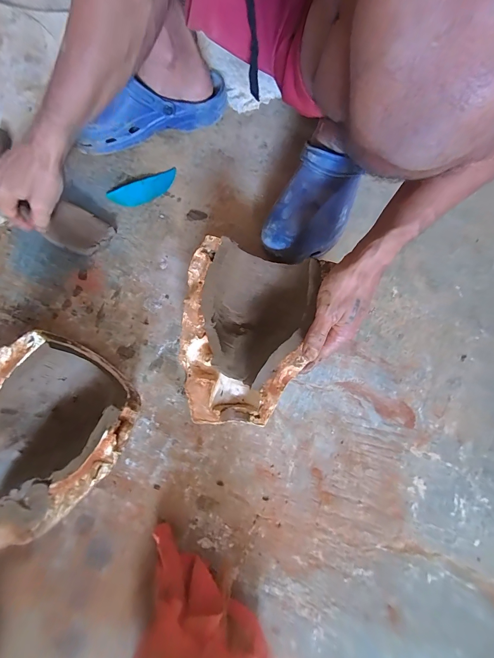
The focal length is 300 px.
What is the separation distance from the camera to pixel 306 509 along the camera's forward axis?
409mm

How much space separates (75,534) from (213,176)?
0.57 meters

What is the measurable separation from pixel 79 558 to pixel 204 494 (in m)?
0.17

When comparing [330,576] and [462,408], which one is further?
[462,408]

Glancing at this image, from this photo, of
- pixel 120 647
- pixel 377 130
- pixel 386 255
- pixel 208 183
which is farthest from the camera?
pixel 208 183

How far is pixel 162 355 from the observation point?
17.76 inches

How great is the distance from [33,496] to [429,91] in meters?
0.48

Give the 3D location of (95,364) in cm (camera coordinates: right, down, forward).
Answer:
(-20.1, 4.6, 40.3)

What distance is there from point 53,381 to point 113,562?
0.24m

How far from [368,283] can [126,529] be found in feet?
1.42

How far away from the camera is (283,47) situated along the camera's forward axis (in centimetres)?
37.1

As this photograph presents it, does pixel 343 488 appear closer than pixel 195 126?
Yes

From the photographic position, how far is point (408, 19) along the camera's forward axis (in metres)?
0.11

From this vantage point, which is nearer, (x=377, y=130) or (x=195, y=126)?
(x=377, y=130)

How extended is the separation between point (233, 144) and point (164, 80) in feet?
0.44

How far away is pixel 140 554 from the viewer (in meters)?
0.39

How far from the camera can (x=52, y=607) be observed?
14.87 inches

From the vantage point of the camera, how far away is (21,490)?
0.35m

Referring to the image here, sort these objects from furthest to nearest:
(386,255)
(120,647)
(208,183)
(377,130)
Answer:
(208,183) → (120,647) → (386,255) → (377,130)

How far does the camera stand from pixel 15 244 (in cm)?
48.5

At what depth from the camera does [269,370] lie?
376mm

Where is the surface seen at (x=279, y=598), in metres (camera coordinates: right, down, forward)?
(0.041, 0.337, 0.380)

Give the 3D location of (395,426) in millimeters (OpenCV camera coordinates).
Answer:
(210, 138, 430)
